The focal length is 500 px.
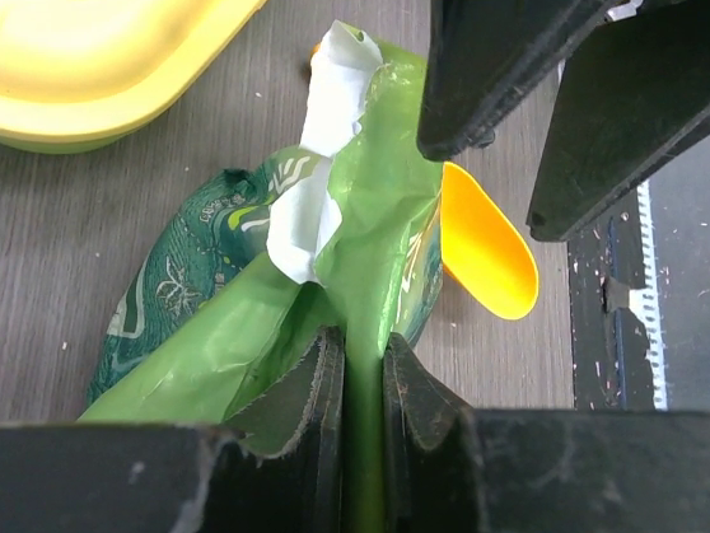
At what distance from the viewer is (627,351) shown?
0.454 meters

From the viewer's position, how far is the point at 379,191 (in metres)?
0.140

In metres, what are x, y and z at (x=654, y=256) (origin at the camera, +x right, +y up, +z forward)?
(0.309, 0.011, 0.502)

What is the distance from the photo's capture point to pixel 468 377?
1.210ft

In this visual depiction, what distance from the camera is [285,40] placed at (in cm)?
35.3

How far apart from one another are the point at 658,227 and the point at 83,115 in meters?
0.532

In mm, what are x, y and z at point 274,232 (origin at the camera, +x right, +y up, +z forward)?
(-23, 10, 144)

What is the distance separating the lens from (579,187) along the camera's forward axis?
0.494ft

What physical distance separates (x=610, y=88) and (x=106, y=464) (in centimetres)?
16.8

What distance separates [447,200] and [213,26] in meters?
0.188

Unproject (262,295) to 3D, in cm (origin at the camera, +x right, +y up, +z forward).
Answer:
(-2.7, -0.9, 14.7)

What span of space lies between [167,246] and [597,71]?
0.542ft

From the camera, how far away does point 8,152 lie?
10.38 inches

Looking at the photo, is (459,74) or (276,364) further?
(276,364)

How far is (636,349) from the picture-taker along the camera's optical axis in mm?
460

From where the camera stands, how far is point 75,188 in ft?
0.900

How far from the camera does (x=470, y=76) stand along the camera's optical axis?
4.39 inches

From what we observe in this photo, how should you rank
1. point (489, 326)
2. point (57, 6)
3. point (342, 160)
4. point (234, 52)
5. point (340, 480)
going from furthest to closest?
point (489, 326), point (234, 52), point (57, 6), point (342, 160), point (340, 480)

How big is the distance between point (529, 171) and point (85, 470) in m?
0.457

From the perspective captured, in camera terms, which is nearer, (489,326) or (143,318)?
(143,318)

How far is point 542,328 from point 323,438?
37.1cm

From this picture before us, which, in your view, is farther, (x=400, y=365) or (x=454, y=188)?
(x=454, y=188)

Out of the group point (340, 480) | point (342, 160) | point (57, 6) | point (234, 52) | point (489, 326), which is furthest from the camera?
point (489, 326)
